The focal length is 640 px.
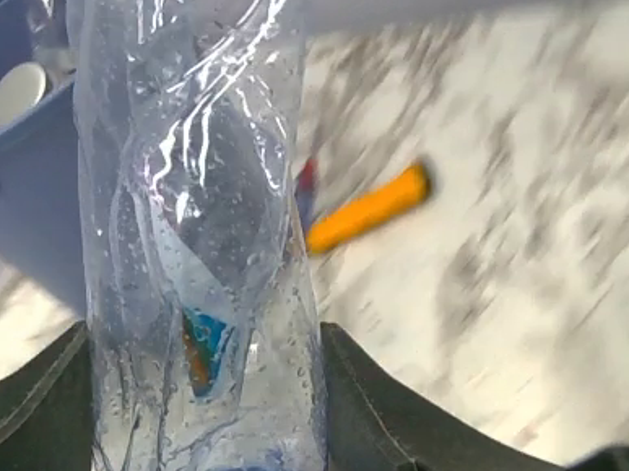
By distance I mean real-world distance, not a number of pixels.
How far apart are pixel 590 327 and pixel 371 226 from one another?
7.80 inches

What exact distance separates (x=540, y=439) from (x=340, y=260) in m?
0.222

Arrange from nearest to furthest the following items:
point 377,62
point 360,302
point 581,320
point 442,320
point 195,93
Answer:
1. point 195,93
2. point 581,320
3. point 442,320
4. point 360,302
5. point 377,62

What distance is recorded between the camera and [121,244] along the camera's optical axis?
11.6 cm

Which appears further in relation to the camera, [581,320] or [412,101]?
[412,101]

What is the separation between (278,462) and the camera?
0.122m

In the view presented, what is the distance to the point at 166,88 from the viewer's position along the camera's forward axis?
0.114m

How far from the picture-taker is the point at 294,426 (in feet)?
0.407

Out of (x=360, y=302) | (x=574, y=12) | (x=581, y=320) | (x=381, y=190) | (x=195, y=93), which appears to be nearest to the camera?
(x=195, y=93)

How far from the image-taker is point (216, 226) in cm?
11.4

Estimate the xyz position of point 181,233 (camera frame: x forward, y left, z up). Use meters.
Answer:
(0.113, 0.024, 0.000)

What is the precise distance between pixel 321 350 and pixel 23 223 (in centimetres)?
31.5

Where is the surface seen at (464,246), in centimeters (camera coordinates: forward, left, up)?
(52.8, -11.9, -0.9)

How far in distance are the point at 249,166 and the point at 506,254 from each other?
16.73 inches

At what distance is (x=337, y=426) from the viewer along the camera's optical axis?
0.118 m

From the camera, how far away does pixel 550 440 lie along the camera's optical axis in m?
0.409

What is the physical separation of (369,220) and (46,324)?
372mm

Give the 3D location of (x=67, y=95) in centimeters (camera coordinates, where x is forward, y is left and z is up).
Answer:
(33.0, 13.2, 7.5)

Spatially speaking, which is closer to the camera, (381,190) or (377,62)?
(381,190)

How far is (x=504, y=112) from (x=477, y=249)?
156 millimetres

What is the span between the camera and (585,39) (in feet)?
2.062

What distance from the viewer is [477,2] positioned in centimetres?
73.5

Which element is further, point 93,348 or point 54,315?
point 54,315
